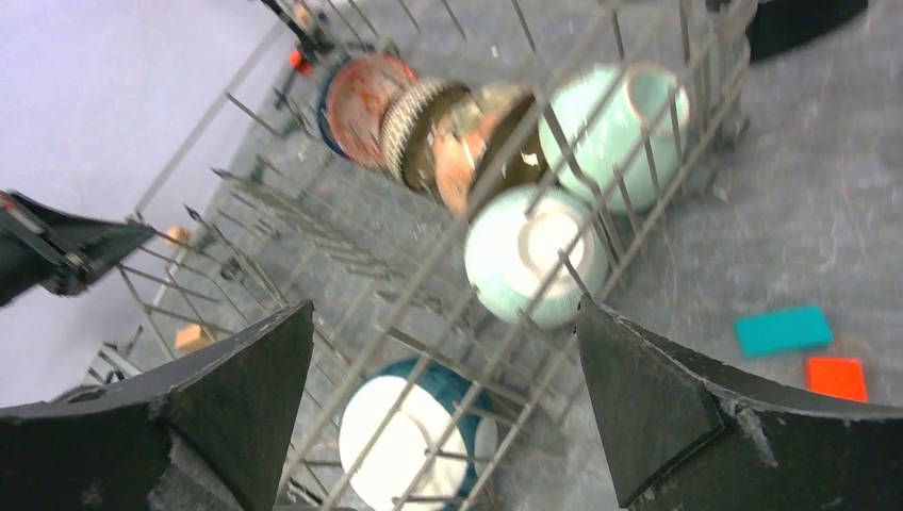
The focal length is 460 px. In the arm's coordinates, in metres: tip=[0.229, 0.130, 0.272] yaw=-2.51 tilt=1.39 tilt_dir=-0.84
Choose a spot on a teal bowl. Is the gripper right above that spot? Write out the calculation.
Teal bowl: at (647, 84)
Spot straight below the gripper: (609, 417)
Error right in the picture ≈ 0.081 m
Error up in the picture ≈ 0.194 m
Picture right, in the arm's axes = (cos(yaw), sin(yaw)) = (cos(-2.51), sin(-2.51)) = (-0.807, -0.590)
Picture up, in the arm's axes = (-sin(yaw), cos(yaw)) = (0.590, -0.807)
Move = error right × picture right + error up × picture up = 0.081 × (-0.807, -0.590) + 0.194 × (0.590, -0.807) = (0.049, -0.204) m
Target = tip + move = (0.229, 0.130) + (0.049, -0.204) = (0.278, -0.074) m
Length of the move = √(0.049² + (-0.204)²) = 0.210 m
Lined up (within 0.02 m)? 0.210 ≥ 0.02, so no
